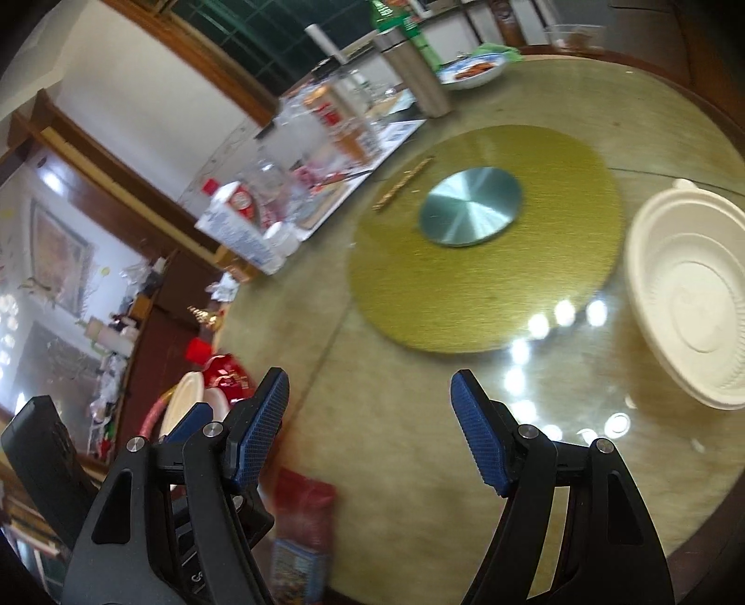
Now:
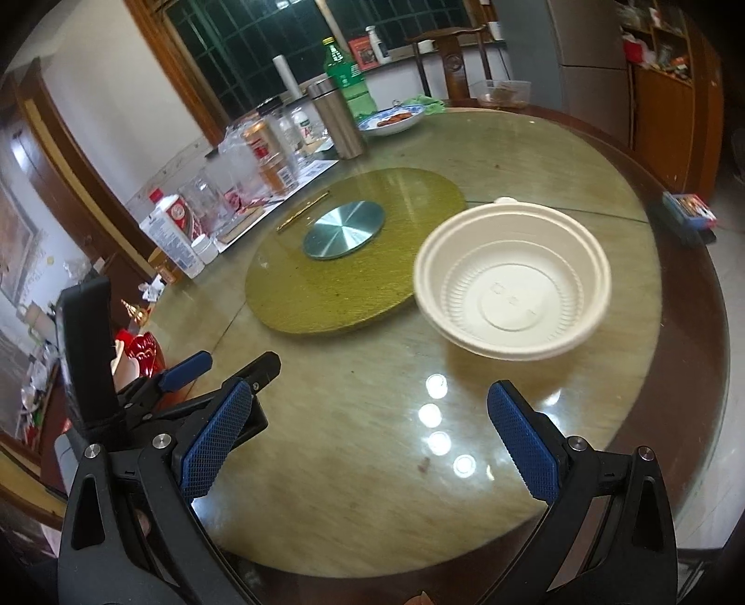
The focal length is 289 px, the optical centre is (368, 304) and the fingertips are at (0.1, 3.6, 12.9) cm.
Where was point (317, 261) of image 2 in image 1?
[447, 249]
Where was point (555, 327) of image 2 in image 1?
[736, 347]
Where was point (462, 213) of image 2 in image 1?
[656, 198]
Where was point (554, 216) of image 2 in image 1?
[730, 209]
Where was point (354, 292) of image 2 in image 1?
[515, 295]
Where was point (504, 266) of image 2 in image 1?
[687, 264]
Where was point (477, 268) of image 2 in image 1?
[662, 266]
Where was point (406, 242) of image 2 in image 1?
[560, 223]
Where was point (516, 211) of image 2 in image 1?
[698, 200]
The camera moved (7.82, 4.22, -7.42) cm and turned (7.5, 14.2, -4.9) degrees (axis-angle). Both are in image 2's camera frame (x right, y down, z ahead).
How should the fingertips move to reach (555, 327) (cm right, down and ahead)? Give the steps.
Match in image 1: (736, 347)
Lens distortion: too large to triangulate
Estimated depth ≈ 18.7 cm
Right of the camera ≈ 14.3 cm
Down from the camera ≈ 1.8 cm
Offset = (right, down, depth) − fingertips = (14.3, 1.8, 18.7) − (0.1, 3.6, 12.9) = (14.2, -1.8, 5.8) cm
Is that point where the fingertips would close? no
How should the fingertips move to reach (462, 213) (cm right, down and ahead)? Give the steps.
Match in image 1: (656, 198)
Lens distortion: too large to triangulate
Estimated depth ≈ 23.3 cm
Right of the camera ≈ 8.2 cm
Down from the camera ≈ -7.9 cm
Offset = (right, down, depth) − fingertips = (8.2, -7.9, 23.3) − (0.1, 3.6, 12.9) = (8.1, -11.5, 10.4) cm
Is that point where the fingertips would close? no
